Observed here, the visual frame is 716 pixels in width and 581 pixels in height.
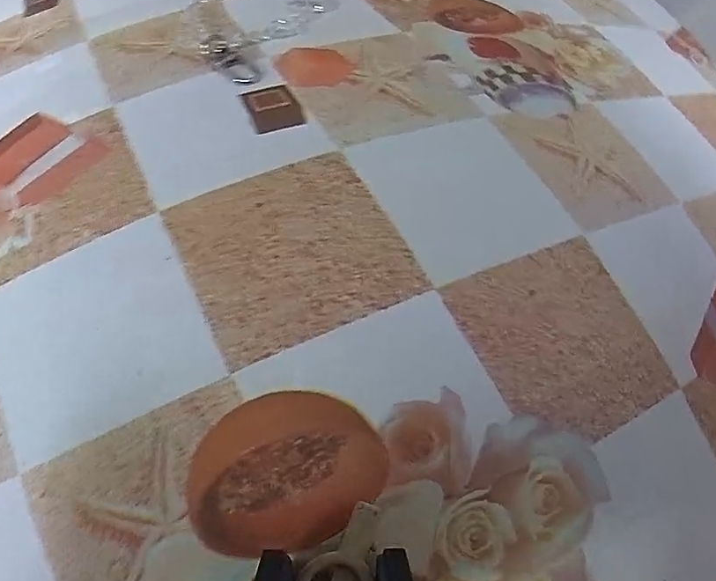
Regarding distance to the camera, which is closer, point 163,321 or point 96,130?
point 163,321

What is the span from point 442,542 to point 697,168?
0.725 ft

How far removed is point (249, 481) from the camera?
129mm

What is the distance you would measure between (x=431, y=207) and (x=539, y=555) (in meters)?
0.115

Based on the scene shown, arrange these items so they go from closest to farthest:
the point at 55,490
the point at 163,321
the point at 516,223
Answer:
the point at 55,490 → the point at 163,321 → the point at 516,223

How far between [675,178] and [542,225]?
0.304 feet

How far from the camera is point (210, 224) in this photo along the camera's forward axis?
168 mm

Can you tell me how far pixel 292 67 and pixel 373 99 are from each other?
0.037 meters

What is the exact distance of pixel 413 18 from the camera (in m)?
0.248

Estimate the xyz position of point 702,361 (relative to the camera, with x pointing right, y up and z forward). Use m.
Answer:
(0.126, -0.018, 0.169)

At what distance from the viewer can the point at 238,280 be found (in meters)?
0.158

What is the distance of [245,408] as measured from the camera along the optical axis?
0.139 m

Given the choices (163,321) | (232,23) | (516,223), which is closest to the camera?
(163,321)

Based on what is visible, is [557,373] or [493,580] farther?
[557,373]

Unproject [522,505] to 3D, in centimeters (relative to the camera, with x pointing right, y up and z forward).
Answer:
(4.6, -5.7, 13.4)

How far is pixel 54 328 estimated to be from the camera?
0.144 m

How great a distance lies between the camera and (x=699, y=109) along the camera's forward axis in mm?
261

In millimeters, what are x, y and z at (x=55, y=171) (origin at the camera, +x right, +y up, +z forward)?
(-108, 50, 175)

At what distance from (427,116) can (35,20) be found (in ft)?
0.692

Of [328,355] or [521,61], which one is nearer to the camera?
[328,355]

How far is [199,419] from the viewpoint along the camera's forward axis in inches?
5.33

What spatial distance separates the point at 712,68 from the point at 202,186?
34.6 centimetres

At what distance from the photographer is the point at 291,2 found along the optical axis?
24.4 centimetres
